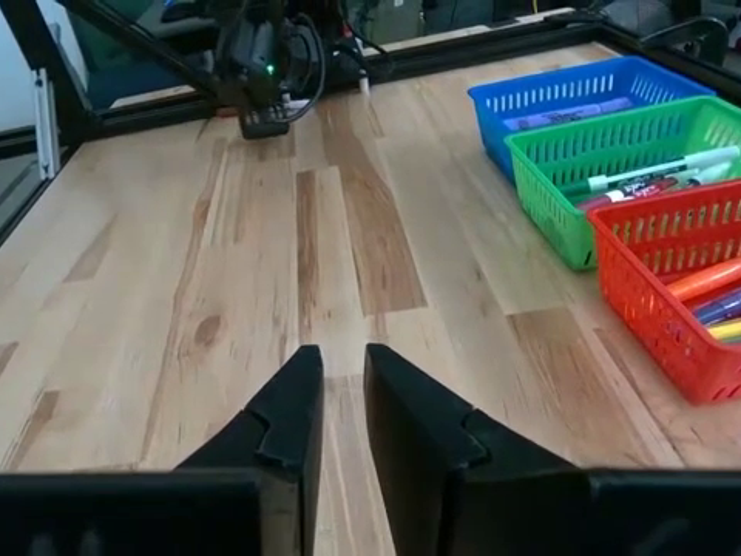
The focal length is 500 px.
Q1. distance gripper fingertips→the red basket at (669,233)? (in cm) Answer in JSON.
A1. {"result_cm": 28.2}

